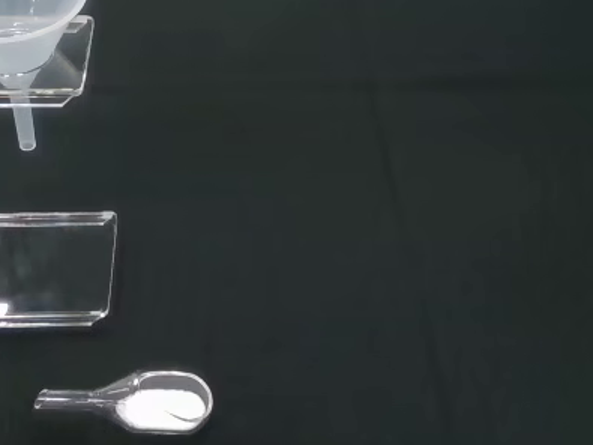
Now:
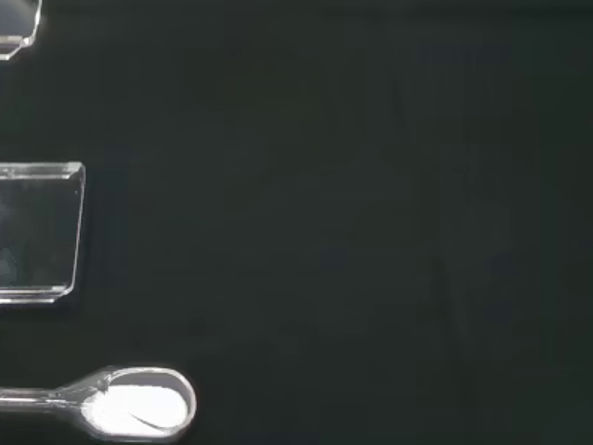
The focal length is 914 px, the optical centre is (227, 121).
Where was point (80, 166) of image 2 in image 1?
[113, 214]
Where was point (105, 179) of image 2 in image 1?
[135, 225]
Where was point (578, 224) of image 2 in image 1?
[545, 259]
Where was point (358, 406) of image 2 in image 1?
[352, 408]
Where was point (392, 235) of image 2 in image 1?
[382, 268]
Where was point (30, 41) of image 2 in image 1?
[80, 91]
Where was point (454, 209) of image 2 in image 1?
[436, 247]
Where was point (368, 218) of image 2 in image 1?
[362, 255]
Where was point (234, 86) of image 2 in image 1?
[246, 147]
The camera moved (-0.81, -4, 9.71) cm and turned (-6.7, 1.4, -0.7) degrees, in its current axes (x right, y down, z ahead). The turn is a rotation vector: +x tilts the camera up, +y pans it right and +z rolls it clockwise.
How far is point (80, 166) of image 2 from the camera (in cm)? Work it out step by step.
Same point in image 1: (113, 214)
Lens distortion: small
With the camera's turn undone = (113, 214) rotated by (6.7, -1.4, 0.7) degrees = (90, 105)
Shift in y = 105 - 166 = -61 px
Pixels from centre = 105 - 121 = -16 px
Depth = (focal length * move down - pixels from centre * move ahead) / shift = (914 * (-4) - (-16) * 9.71) / (-61) = (-3656 - (-155.36)) / (-61) = -3500.64 / (-61) = 57.4 cm
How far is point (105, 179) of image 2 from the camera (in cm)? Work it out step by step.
Same point in image 1: (135, 225)
Lens distortion: small
With the camera's turn undone = (135, 225) rotated by (6.7, -1.4, 0.7) degrees = (112, 117)
Shift in y = 117 - 179 = -62 px
Pixels from centre = 117 - 121 = -4 px
Depth = (focal length * move down - pixels from centre * move ahead) / shift = (914 * (-4) - (-4) * 9.71) / (-62) = (-3656 - (-38.84)) / (-62) = -3617.16 / (-62) = 58.3 cm
